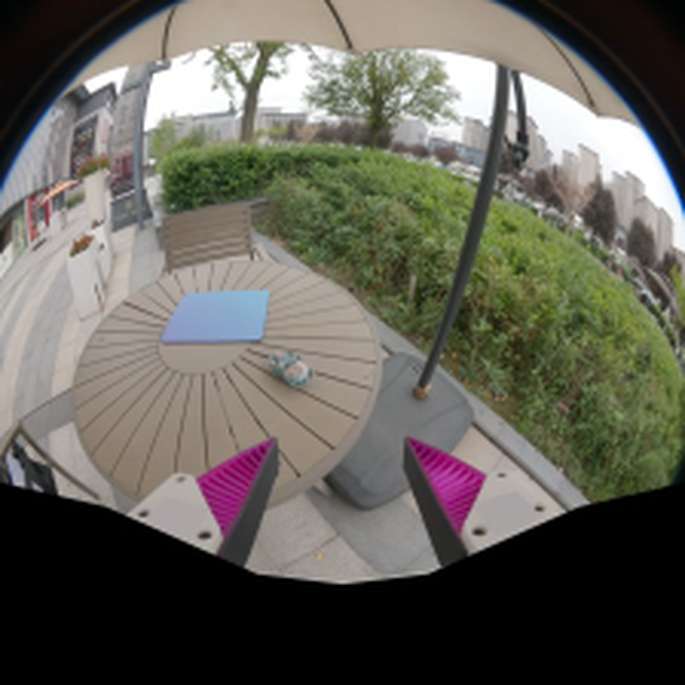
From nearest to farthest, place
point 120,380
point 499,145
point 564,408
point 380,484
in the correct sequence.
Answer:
point 120,380, point 499,145, point 380,484, point 564,408

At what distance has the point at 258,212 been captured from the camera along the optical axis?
3.223m

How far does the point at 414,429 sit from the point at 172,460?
1.063 m

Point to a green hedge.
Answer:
(521, 292)

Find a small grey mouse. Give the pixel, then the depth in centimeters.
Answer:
(292, 368), 49.5 centimeters

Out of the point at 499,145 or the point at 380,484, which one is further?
the point at 380,484

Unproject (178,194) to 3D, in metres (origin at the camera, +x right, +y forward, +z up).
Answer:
(-2.159, 2.608, 1.940)

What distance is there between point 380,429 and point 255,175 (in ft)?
11.764

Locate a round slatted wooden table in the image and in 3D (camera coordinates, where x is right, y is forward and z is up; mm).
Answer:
(169, 414), at (-318, 402, -134)

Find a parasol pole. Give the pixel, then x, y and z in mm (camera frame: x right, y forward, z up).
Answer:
[475,230], at (417, 716, 348)

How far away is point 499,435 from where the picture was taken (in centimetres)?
126.0

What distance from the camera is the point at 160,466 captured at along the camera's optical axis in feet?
1.067

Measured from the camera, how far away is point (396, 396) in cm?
132.4

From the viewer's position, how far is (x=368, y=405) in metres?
0.484

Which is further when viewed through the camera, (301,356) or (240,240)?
(240,240)

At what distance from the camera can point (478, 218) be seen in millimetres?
687

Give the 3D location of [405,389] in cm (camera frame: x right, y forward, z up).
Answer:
(32.6, 136.2, -25.3)

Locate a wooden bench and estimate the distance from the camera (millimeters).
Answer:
(206, 233), 1154 millimeters

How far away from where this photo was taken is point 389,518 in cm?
97.8

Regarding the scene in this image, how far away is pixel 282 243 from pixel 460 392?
2.420 metres

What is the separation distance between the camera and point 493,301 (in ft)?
4.491

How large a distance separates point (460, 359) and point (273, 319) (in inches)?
52.35
